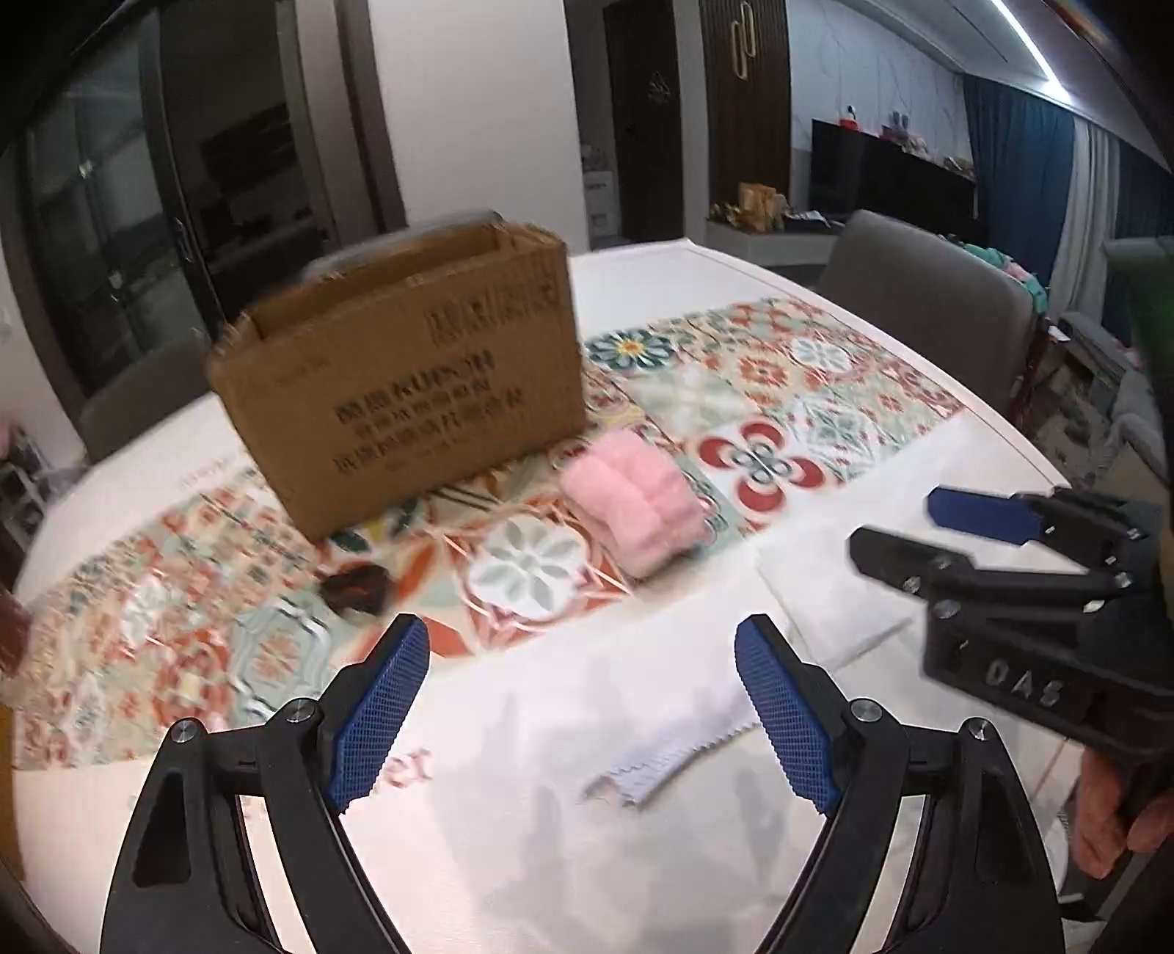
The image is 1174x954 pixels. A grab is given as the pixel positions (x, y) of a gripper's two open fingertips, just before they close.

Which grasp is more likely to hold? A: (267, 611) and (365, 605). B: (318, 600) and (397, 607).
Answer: B

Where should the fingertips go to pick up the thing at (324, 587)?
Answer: [[309, 595], [418, 591]]

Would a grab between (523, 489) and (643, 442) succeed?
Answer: No

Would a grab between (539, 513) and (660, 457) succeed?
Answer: Yes

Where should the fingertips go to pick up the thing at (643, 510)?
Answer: [[558, 484], [668, 567]]

